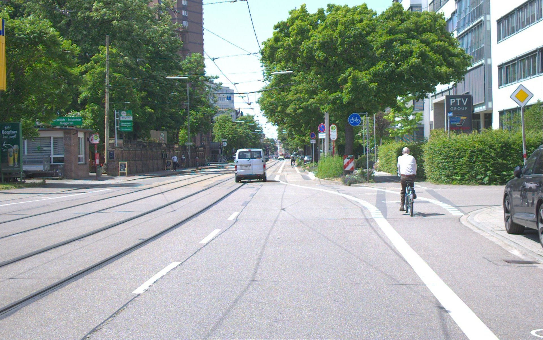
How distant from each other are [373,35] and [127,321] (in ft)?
129

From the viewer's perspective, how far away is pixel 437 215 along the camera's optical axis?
23.4 meters

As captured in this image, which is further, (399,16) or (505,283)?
(399,16)

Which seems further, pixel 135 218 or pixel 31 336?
pixel 135 218

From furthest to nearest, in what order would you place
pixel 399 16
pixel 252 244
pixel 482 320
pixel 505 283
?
pixel 399 16
pixel 252 244
pixel 505 283
pixel 482 320

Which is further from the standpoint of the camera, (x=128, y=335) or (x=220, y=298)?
(x=220, y=298)

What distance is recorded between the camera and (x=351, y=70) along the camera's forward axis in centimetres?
4662

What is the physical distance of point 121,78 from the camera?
79.3 metres

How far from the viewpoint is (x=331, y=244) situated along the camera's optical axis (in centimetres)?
1649

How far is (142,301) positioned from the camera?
33.2 feet

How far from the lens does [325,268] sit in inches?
525

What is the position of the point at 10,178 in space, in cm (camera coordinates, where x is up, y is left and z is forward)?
(-64, 1373, 5135)

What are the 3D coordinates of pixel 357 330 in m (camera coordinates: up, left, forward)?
(-1.43, -0.78, 8.56)

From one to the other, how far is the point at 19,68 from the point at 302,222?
3551 centimetres

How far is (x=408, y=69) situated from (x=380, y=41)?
2.31m

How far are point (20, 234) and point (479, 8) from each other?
60.3 m

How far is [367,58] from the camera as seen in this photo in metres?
55.8

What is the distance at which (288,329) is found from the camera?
8.72m

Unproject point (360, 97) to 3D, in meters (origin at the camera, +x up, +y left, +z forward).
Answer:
(3.19, -4.18, 44.78)

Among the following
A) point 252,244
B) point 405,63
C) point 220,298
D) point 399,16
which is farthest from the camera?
point 405,63

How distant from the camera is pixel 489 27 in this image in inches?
2757

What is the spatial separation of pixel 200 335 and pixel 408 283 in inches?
163

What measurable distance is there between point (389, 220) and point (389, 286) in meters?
10.5
